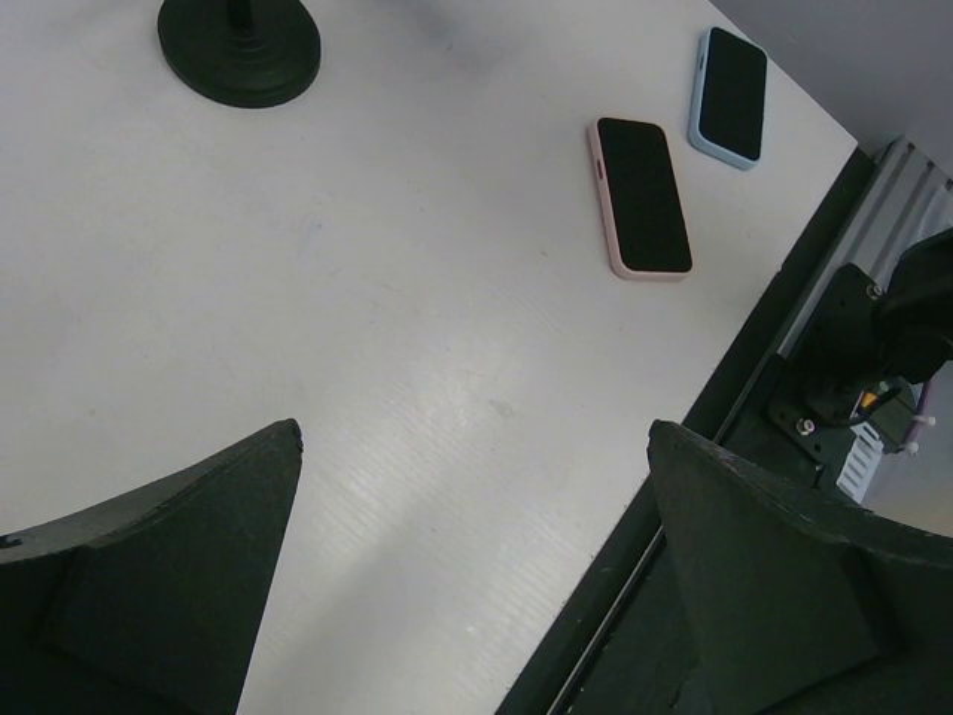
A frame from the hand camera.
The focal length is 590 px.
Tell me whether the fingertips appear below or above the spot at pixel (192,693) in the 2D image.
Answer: above
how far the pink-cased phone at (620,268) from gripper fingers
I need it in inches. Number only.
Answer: 14.0
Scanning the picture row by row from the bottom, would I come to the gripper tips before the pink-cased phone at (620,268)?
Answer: yes
